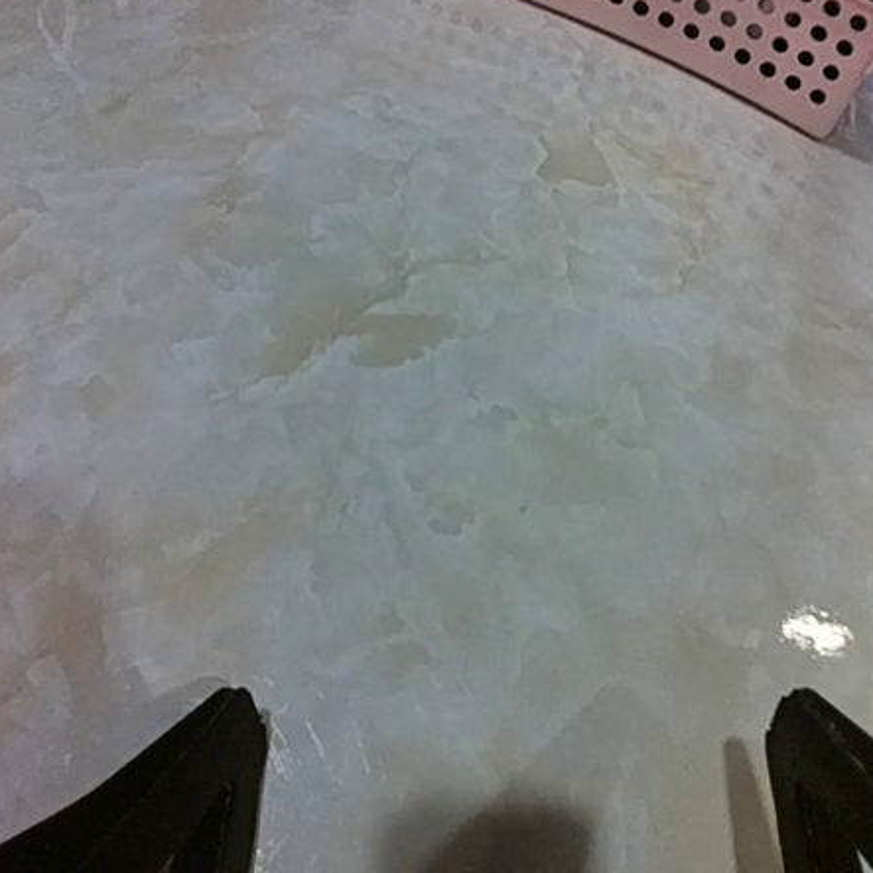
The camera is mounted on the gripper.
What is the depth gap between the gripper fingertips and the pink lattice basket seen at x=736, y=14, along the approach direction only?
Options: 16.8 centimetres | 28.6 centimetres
28.6 centimetres
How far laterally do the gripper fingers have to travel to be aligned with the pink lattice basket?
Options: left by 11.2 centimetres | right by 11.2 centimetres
right by 11.2 centimetres
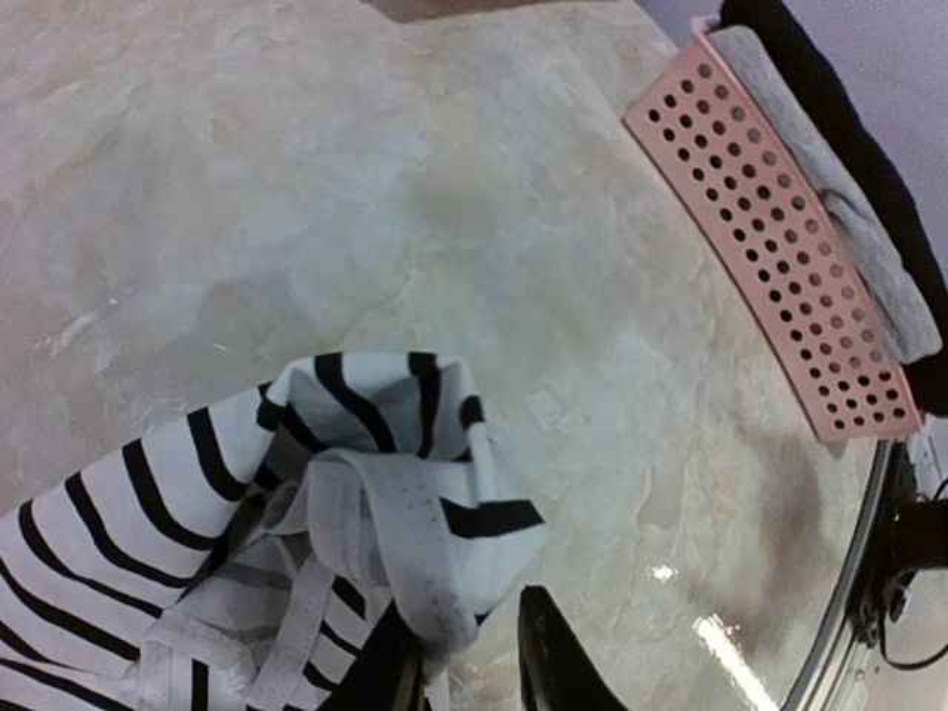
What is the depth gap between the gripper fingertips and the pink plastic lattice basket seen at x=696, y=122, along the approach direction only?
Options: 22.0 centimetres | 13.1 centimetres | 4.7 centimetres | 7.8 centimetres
22.0 centimetres
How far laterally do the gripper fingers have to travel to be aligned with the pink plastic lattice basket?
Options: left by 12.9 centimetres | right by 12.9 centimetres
right by 12.9 centimetres
